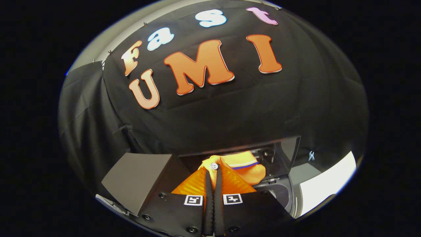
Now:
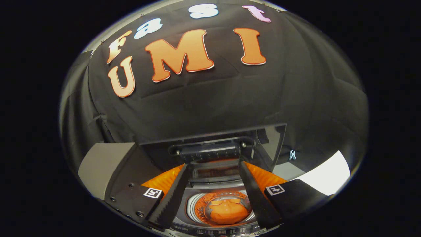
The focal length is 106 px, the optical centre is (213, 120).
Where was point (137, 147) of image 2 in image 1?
[174, 158]
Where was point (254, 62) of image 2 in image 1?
[271, 70]
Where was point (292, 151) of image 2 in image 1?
[311, 152]
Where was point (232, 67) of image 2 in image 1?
[251, 77]
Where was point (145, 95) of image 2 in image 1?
[170, 107]
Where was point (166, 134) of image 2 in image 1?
[193, 142]
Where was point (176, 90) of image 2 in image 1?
[201, 101]
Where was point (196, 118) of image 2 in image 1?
[222, 127]
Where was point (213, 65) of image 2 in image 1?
[233, 76]
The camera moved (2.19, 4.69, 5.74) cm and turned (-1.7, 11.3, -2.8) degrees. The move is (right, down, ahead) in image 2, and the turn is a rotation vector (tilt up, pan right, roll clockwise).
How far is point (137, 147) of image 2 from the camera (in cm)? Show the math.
In image 1: (174, 158)
Lens distortion: too large to triangulate
Estimated depth: about 26.0 cm
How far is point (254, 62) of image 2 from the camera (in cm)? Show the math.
In image 1: (271, 70)
Lens distortion: too large to triangulate
Estimated depth: about 54.0 cm
